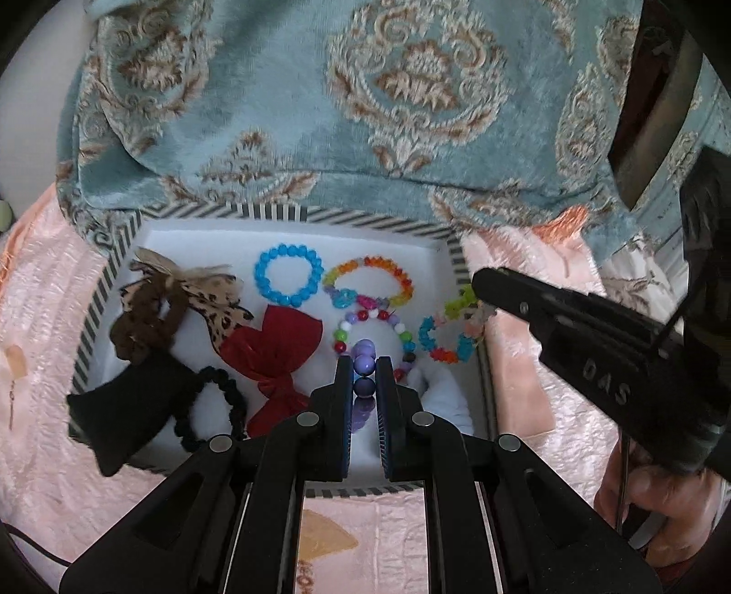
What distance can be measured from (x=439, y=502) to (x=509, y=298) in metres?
0.108

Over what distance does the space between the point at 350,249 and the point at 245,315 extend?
120 millimetres

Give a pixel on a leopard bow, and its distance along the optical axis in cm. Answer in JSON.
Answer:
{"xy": [216, 298], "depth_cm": 18.7}

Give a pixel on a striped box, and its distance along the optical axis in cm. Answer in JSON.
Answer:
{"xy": [270, 211], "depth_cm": 24.1}

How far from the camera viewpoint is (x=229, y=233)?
0.819 ft

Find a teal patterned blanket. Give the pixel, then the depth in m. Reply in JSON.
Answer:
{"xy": [366, 101], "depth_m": 0.245}

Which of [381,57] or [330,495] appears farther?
[381,57]

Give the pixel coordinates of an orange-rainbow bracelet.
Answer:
[370, 283]

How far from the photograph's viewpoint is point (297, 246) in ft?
0.854

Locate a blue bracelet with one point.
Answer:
(288, 274)

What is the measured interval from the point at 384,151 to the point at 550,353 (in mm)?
275

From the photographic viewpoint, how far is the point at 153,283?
18.4cm

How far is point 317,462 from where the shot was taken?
6.7 centimetres

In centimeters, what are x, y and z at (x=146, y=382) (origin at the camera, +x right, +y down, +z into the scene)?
(-14.5, 5.6, 14.3)

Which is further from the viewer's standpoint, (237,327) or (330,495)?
(237,327)

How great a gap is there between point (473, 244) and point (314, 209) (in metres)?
0.178

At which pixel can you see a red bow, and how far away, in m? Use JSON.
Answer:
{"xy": [270, 357], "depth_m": 0.184}

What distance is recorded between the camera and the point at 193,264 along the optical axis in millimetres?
228

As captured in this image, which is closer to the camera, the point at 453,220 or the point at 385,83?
the point at 385,83

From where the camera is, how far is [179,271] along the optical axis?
0.194m

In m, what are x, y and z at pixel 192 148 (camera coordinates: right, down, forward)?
(-0.196, -0.174, 0.248)

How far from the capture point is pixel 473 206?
1.026ft

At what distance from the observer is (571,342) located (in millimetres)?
73
